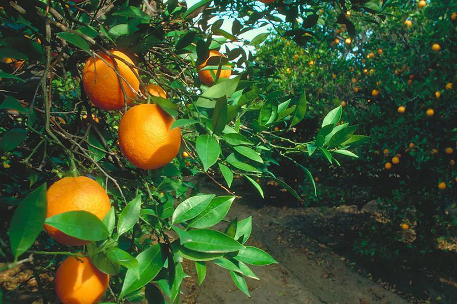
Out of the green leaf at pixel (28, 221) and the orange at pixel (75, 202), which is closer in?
The green leaf
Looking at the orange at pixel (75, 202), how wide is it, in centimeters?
About 7.7 cm
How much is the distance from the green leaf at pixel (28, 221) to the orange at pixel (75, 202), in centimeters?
About 12.2 cm
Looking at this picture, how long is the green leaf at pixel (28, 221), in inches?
About 3.2 in
